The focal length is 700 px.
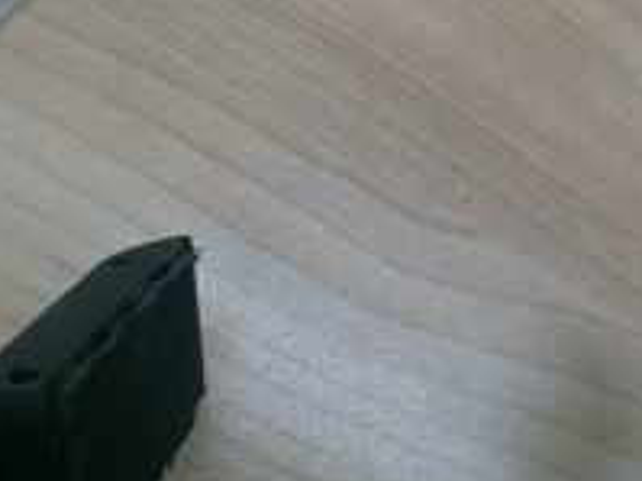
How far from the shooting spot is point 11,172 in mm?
126

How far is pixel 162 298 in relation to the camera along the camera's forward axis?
0.276ft

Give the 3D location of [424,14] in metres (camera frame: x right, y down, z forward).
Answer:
(0.021, -0.046, 0.142)

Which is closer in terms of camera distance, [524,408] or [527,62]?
[524,408]

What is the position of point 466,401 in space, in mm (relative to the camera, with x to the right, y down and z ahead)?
(24, 27, 115)

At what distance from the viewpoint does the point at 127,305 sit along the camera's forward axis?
0.260 feet

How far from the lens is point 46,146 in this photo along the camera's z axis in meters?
0.128

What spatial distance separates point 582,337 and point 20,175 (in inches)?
3.96

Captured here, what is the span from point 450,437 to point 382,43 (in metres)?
0.076

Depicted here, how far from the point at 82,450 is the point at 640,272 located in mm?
99

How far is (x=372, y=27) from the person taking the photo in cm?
14.0

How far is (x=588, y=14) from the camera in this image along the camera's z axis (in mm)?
144

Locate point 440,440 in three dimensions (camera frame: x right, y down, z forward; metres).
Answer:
(0.020, 0.032, 0.112)

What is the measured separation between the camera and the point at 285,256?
0.123 m

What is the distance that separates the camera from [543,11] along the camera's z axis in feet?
0.472

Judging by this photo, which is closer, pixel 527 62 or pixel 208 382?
pixel 208 382

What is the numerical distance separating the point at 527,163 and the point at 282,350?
58 mm

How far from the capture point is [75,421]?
6.7cm
